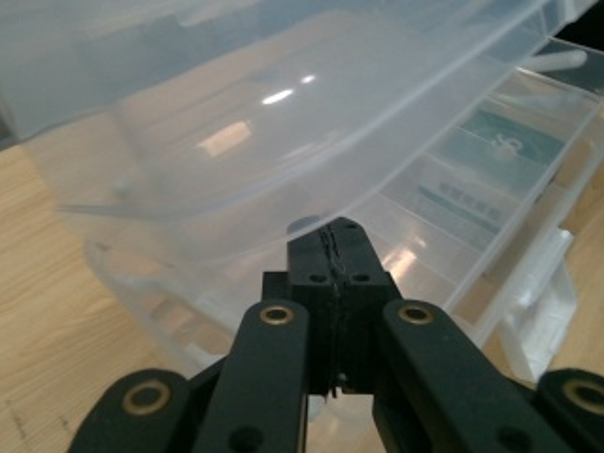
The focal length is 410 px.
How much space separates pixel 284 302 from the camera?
7.7 centimetres

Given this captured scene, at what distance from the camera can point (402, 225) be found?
341 mm

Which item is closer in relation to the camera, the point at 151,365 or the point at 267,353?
the point at 267,353

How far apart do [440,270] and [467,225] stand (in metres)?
0.049

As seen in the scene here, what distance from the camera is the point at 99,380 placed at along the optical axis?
0.258 meters

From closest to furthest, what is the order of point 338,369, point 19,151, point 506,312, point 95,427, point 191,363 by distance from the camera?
point 95,427 < point 338,369 < point 506,312 < point 191,363 < point 19,151

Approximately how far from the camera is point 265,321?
2.82 inches

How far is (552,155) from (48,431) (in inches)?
15.62

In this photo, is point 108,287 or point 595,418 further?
point 108,287

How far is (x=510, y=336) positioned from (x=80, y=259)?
0.306 metres

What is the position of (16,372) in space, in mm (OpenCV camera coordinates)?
(-188, 96, 257)

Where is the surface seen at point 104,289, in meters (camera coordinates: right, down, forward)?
(-0.151, 0.048, 0.304)

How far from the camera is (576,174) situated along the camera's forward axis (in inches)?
11.06

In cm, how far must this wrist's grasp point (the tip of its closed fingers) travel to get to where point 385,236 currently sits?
22.9

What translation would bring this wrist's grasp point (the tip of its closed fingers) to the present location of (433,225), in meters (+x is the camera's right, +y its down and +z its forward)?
(0.103, -0.008, 0.225)

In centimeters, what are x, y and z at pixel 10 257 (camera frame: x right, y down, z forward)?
(-23.7, 2.5, 31.8)

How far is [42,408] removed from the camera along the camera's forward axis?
9.60 inches

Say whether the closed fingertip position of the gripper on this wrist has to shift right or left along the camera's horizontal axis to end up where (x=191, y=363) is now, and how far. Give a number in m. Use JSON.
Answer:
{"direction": "left", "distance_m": 0.073}

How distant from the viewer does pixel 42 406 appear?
0.803 ft

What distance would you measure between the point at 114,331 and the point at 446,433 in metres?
0.279

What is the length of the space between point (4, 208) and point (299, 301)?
0.384 metres

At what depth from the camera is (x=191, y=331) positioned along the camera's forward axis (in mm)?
282

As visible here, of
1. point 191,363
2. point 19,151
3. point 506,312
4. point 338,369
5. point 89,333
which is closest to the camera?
point 338,369

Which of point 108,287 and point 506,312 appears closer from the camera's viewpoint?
point 506,312

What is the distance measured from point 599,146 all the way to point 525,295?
169 mm

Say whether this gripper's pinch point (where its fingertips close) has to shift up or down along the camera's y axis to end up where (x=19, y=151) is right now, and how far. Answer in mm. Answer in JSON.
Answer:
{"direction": "up", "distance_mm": 85}

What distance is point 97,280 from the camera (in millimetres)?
309
